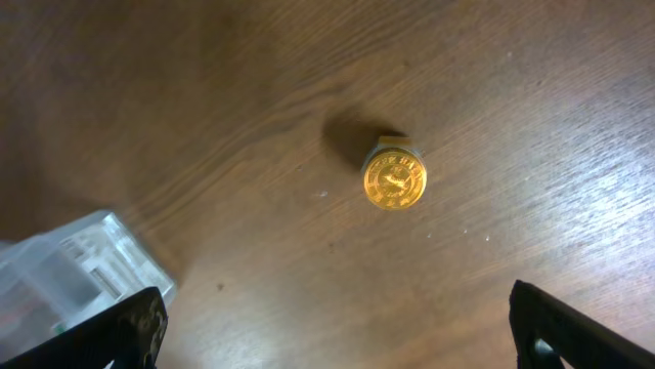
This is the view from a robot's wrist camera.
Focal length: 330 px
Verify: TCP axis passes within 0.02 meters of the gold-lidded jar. no
